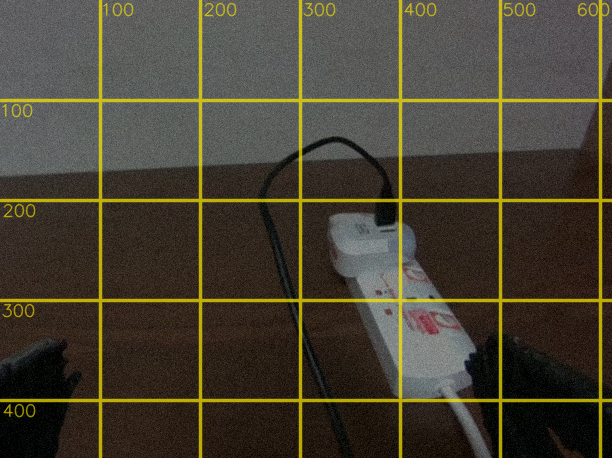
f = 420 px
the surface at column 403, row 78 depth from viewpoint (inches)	22.8
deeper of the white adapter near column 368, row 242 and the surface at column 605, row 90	surface at column 605, row 90
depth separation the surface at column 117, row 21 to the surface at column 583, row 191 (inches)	3.4
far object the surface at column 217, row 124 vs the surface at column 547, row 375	surface at column 217, row 124
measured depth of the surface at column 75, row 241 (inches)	16.8
